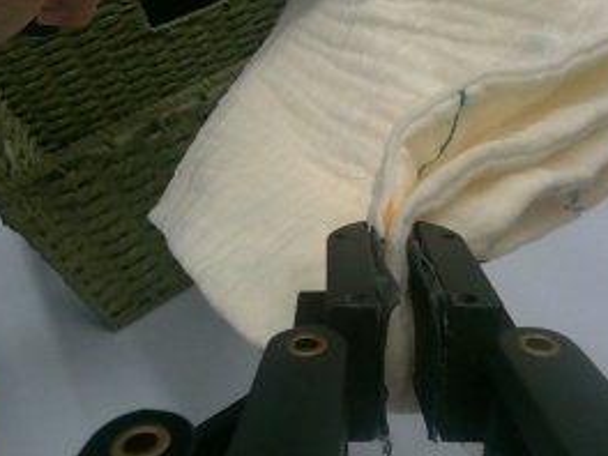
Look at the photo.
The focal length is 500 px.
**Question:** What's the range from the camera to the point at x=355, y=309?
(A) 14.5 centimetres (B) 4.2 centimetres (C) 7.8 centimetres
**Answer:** (C) 7.8 centimetres

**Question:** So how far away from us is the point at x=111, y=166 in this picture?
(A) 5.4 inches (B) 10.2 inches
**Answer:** (B) 10.2 inches

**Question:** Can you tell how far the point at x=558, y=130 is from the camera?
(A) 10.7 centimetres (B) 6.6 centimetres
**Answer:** (A) 10.7 centimetres

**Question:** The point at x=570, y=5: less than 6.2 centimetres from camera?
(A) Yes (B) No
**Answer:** (B) No

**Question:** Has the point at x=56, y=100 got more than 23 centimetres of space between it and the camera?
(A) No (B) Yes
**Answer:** (B) Yes

